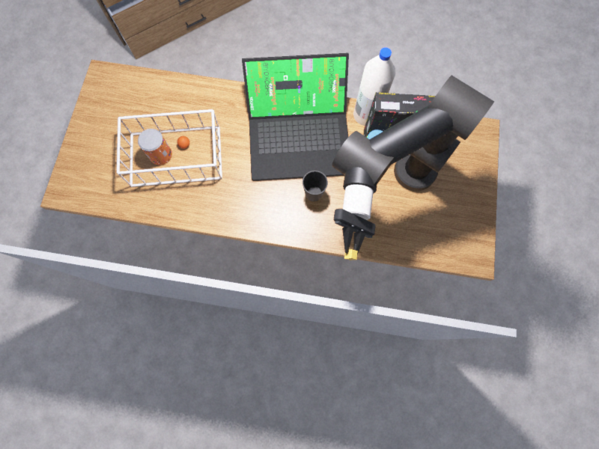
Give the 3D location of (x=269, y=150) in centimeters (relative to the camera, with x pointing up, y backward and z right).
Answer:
(23.7, -135.3, -9.7)

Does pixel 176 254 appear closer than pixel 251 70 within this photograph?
No

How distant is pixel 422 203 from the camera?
1323 mm

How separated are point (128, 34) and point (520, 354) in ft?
7.87

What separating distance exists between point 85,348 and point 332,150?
4.642ft

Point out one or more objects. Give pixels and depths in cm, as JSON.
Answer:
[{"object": "cup", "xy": [314, 185], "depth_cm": 132.5}, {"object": "can", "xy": [155, 147], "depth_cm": 124.7}, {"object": "laptop", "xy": [296, 114], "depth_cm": 138.0}, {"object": "bottle", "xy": [374, 83], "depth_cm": 117.3}]

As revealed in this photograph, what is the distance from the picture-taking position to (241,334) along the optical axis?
1.90 meters

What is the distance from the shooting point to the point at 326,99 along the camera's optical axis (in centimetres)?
135.4

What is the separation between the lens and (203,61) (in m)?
2.28

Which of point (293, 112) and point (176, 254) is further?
point (176, 254)

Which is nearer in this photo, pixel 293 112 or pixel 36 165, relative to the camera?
pixel 293 112

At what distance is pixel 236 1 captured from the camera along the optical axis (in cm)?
232.2

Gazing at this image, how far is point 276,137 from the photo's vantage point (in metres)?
1.37

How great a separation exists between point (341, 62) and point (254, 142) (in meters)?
0.37

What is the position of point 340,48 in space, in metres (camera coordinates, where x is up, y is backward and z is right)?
(0.968, -2.314, 0.224)

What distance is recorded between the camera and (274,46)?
2313 mm

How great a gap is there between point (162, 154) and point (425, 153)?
777 mm

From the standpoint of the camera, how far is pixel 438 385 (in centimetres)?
184.4
